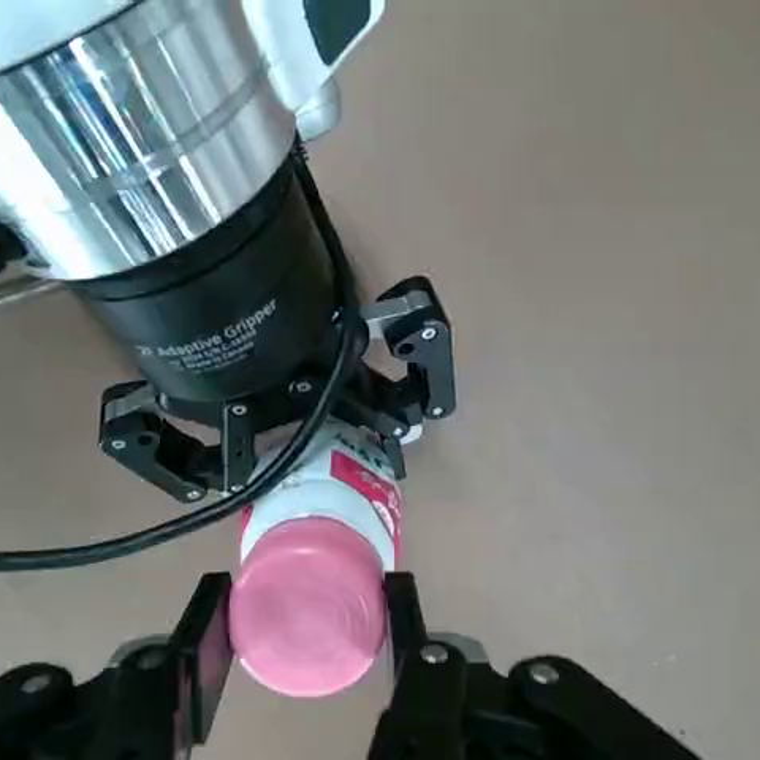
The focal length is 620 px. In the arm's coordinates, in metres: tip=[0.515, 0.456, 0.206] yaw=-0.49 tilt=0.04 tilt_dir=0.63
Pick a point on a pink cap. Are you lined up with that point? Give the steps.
Pink cap: at (307, 619)
Spot straight below the gripper: (312, 597)
Gap right in the picture ≈ 0.000 m
Gap up in the picture ≈ -0.001 m
Picture right, in the arm's axes = (cos(yaw), sin(yaw)) = (cos(-0.49), sin(-0.49)) = (0.882, -0.471)
Picture up, in the arm's axes = (-sin(yaw), cos(yaw)) = (0.471, 0.882)
Move = gap right × picture right + gap up × picture up = 0.000 × (0.882, -0.471) + (-0.001) × (0.471, 0.882) = (0.000, -0.001) m
New position = tip + move = (0.515, 0.456) + (0.000, -0.001) = (0.515, 0.455) m
Length of the move = √(0.000² + (-0.001)²) = 0.001 m
Lined up (within 0.02 m)? 0.001 < 0.02, so yes
